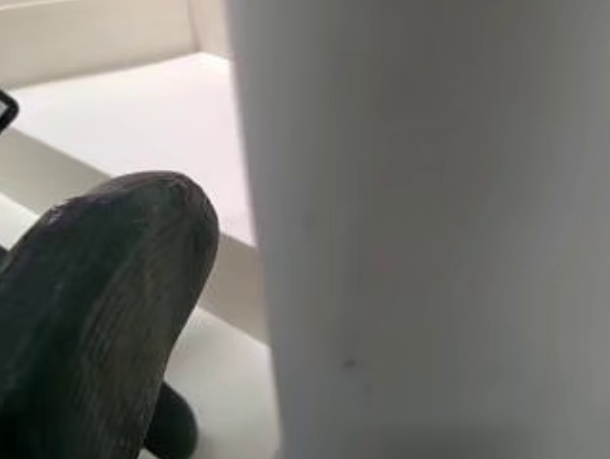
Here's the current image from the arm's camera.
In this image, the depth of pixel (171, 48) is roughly 34 centimetres.
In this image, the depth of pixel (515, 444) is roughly 7 centimetres.
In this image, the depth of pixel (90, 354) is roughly 7 centimetres.
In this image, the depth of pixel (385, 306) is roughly 6 centimetres.
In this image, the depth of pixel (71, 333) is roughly 7 centimetres.
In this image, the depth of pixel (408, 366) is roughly 6 centimetres.
